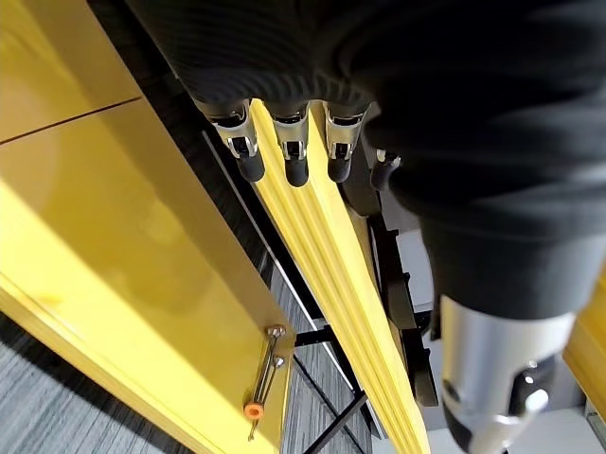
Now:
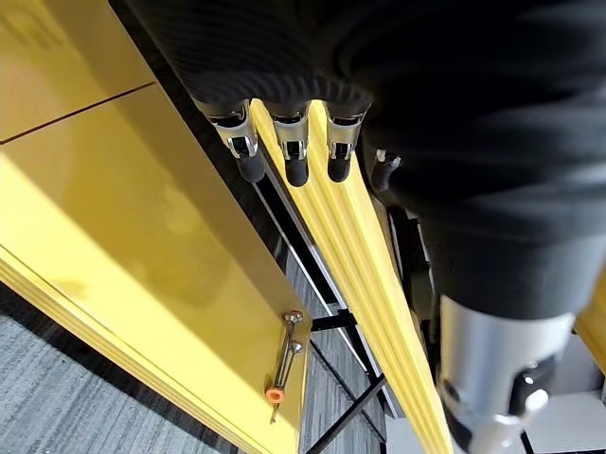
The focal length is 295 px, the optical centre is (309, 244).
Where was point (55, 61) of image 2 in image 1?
[43, 74]
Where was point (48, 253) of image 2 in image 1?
[24, 259]
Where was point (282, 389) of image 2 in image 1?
[262, 404]
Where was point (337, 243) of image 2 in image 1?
[310, 252]
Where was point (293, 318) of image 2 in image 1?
[275, 332]
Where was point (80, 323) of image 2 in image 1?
[52, 332]
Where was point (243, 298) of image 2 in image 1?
[225, 311]
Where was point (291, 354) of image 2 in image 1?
[272, 368]
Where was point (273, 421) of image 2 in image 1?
[251, 438]
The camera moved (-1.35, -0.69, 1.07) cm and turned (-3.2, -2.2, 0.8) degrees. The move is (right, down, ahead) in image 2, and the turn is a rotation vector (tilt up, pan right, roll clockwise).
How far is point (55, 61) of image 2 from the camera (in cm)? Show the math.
Same point in image 1: (43, 74)
Lens distortion: small
Without the rotation = (43, 74) rotated by (3.2, 2.2, -0.8) degrees = (52, 61)
Shift in x = 52 - 55 = -3 px, too small to triangulate
Depth by eye ≈ 40.6 cm
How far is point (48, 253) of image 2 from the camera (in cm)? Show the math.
Same point in image 1: (24, 259)
Lens distortion: small
Without the rotation = (24, 259) rotated by (3.2, 2.2, -0.8) degrees = (46, 246)
Shift in y = 246 - 253 = -7 px, too small to triangulate
Depth by eye ≈ 34.7 cm
